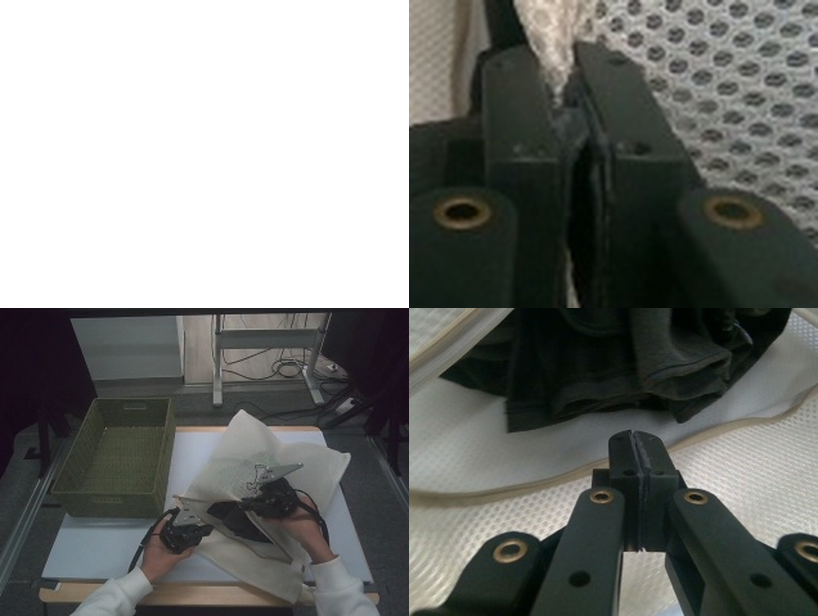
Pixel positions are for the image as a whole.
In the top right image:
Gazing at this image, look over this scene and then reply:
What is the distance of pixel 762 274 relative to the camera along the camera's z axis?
6.7 cm

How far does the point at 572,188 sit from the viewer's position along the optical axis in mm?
91

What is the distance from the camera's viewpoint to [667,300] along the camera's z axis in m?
0.083

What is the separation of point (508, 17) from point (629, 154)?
0.213 ft

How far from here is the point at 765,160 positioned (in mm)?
136

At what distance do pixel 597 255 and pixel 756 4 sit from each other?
0.233ft

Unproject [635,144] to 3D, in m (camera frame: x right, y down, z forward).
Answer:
(0.002, -0.001, 0.083)

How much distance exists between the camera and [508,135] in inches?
3.30

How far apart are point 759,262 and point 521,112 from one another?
0.118 ft

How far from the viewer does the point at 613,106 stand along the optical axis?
0.091 metres

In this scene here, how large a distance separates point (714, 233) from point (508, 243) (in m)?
0.020

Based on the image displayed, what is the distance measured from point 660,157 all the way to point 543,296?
0.068 feet

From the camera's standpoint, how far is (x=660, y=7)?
0.461ft

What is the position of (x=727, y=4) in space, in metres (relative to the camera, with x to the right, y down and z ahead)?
(0.022, -0.029, 0.137)

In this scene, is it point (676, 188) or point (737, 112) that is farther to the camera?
point (737, 112)

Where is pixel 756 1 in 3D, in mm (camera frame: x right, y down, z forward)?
(27, -29, 135)

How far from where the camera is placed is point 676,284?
0.079m

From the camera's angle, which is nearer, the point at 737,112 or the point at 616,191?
the point at 616,191

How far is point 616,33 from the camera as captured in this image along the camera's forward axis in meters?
0.142
